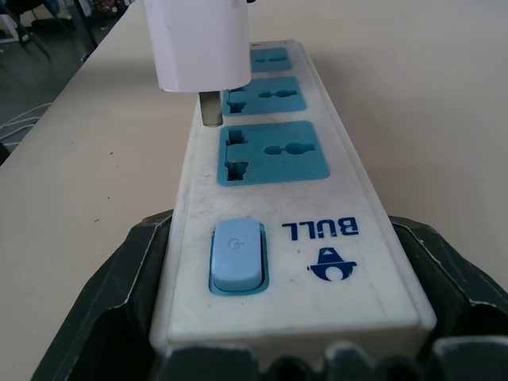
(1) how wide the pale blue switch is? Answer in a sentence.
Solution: I'd put it at 1.1 cm.
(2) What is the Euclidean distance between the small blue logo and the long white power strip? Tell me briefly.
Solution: About 1.3 cm.
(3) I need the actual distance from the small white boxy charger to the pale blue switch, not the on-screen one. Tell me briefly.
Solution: 5.1 cm
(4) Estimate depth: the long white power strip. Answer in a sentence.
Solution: Its depth is about 7.3 cm.
